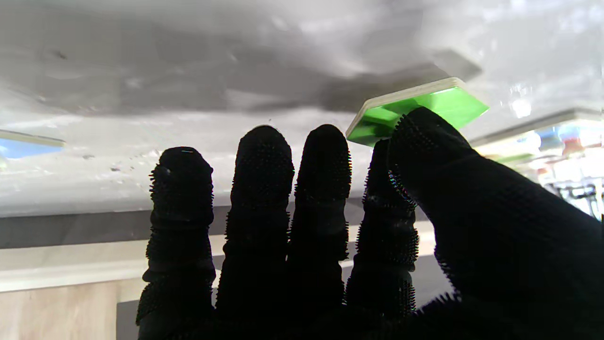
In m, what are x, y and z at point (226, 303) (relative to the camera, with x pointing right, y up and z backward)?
(-0.024, -0.044, -0.086)

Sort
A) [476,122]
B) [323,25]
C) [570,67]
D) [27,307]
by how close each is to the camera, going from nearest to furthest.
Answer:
1. [323,25]
2. [570,67]
3. [476,122]
4. [27,307]

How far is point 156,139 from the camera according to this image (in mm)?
121

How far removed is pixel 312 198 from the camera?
3.82 inches

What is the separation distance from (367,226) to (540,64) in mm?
83

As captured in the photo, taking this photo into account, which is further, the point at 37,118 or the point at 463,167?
the point at 37,118

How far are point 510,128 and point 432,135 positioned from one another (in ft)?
0.43

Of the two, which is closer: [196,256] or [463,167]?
[463,167]

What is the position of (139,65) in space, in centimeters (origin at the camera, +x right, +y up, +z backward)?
(-4.1, 2.8, -6.6)

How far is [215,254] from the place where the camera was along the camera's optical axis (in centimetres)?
50.3

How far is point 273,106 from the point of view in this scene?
9.8 cm

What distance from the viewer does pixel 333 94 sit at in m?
0.09

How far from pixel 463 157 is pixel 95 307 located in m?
0.55

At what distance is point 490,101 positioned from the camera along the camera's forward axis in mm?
113

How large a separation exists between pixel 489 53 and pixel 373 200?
2.52 inches

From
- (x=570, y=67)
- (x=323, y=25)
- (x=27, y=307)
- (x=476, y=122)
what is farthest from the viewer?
(x=27, y=307)

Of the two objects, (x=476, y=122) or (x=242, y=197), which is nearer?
(x=242, y=197)

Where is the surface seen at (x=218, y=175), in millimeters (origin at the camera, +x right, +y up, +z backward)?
(-68, -2, -221)

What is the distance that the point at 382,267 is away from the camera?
0.11 meters

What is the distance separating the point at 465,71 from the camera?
8.5 centimetres

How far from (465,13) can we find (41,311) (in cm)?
58.9

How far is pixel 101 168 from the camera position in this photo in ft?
0.53

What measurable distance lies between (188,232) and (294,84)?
0.229ft
